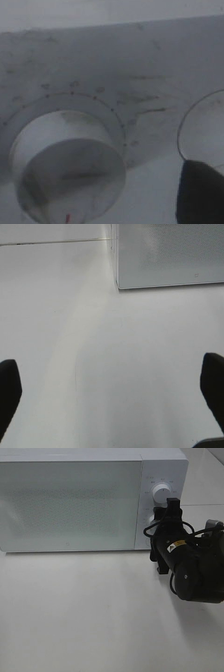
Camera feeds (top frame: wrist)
what's the real distance the round disc at x=219, y=121 to the surface at x=83, y=93
A) 0.057 meters
B) 0.027 meters
A)

In three-dimensional space, how far apart are the surface at x=21, y=22 and the surface at x=213, y=0?
A) 0.076 meters
B) 0.053 meters
A)

If you measured from the camera, would the round disc at x=219, y=121 or the surface at x=21, y=22 be closer?
A) the round disc at x=219, y=121
B) the surface at x=21, y=22
B)

What is the depth value of the surface at x=62, y=177?
A) 0.253 meters
B) 0.119 meters
B)

Looking at this photo, what's the depth of the surface at x=125, y=16?
A) 0.279 meters
B) 0.127 meters
C) 0.058 meters
D) 0.026 meters
B)

More than 0.057 meters between the camera and the surface at x=1, y=219?
A) No
B) Yes
B)

What is the true 3D distance from the surface at x=62, y=177 to the surface at x=1, y=219?
A) 0.020 meters
B) 0.038 meters
B)

Can you tell me whether the surface at x=15, y=43 or the surface at x=213, y=0 is closer to the camera?
A) the surface at x=213, y=0
B) the surface at x=15, y=43
B)

